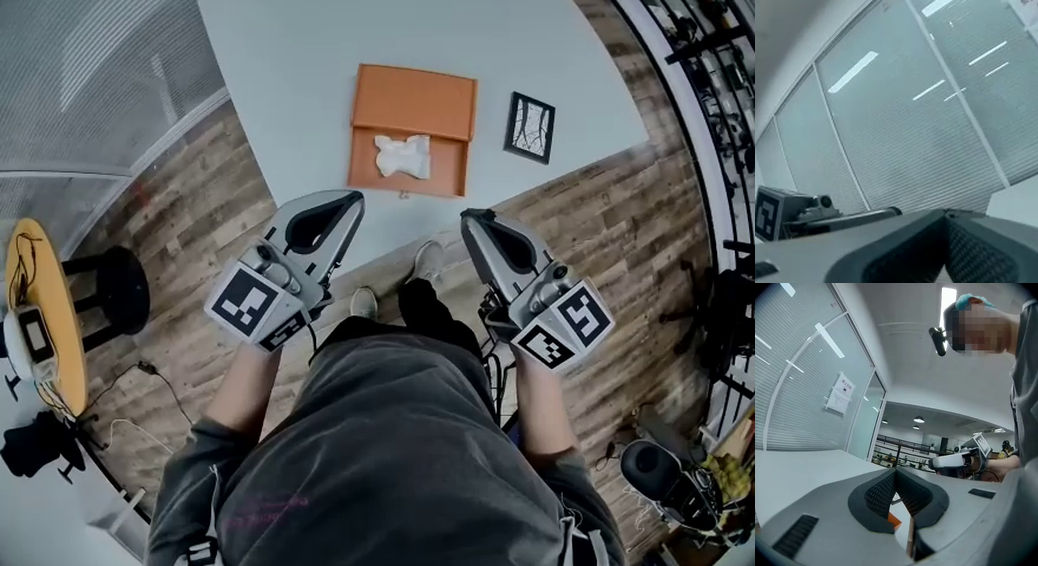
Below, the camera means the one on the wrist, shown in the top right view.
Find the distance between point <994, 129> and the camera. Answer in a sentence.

It's about 0.98 m away.

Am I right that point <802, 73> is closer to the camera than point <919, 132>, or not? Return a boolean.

false

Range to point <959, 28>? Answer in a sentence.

The camera is 0.99 m from point <959, 28>.

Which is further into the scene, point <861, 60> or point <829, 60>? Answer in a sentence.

Point <829, 60> sits farther back.

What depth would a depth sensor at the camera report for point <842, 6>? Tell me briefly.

Roughly 1.52 m.

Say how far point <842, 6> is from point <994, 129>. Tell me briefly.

1.66 m or so.

